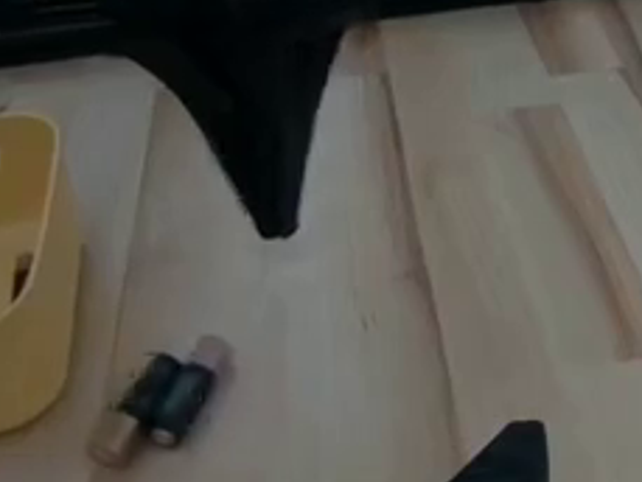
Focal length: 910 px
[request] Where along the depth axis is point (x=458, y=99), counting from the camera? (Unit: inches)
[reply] Approx. 20.7 inches.
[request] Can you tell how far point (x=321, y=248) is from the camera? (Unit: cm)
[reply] Approx. 44.2 centimeters.
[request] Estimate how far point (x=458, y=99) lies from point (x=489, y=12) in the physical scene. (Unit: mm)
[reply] Approx. 110 millimeters.
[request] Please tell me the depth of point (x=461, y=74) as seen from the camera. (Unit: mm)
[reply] Approx. 547 millimeters.
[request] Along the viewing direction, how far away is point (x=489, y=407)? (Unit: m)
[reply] Approx. 0.347 meters.
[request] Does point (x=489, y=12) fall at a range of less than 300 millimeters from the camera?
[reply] No.
